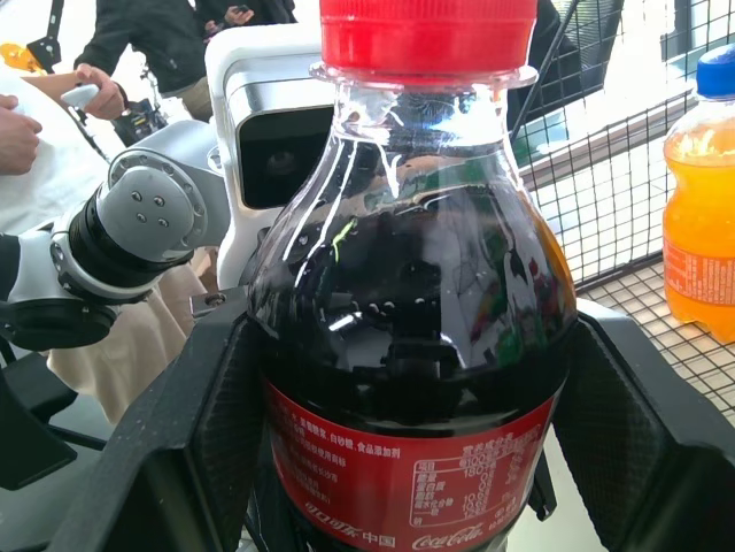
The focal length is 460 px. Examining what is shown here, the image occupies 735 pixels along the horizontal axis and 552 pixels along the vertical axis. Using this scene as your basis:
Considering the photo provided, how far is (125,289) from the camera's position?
269 millimetres

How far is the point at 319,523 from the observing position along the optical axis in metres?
0.079

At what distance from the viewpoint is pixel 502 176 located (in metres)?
0.072

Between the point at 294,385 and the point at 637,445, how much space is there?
0.049m

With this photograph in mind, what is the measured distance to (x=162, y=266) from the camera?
255 millimetres

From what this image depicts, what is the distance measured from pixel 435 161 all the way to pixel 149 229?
19.7 centimetres

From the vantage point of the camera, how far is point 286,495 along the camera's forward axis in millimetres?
89

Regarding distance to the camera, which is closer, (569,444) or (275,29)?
(569,444)

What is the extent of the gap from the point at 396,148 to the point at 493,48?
0.018m

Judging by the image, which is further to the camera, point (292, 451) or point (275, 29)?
point (275, 29)

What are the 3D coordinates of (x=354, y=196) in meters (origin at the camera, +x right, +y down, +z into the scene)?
(-0.001, -0.012, 0.071)

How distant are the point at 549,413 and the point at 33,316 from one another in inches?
11.42

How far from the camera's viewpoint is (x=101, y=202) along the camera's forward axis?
0.229 metres

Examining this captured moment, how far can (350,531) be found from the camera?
0.076 m

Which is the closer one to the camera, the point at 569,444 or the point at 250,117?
the point at 569,444

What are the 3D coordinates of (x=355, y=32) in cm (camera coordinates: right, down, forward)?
(-0.1, -3.1, 5.9)

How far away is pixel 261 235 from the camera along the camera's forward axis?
0.492ft

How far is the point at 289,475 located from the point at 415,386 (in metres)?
0.034

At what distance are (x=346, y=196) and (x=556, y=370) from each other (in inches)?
1.65

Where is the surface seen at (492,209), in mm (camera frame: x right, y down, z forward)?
(20, -10, 69)

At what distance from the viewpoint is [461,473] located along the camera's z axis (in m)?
0.067
